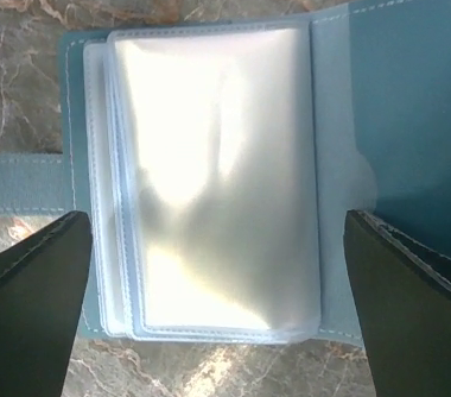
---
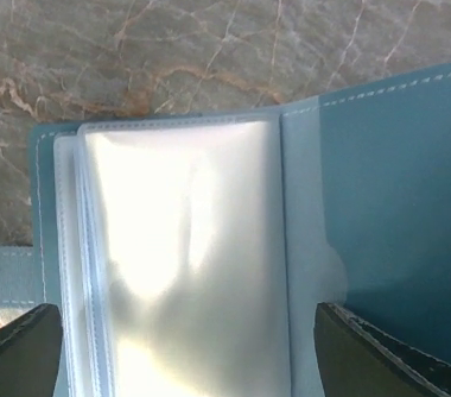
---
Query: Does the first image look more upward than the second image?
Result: no
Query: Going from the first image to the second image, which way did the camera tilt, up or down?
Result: up
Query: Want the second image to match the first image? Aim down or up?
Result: down
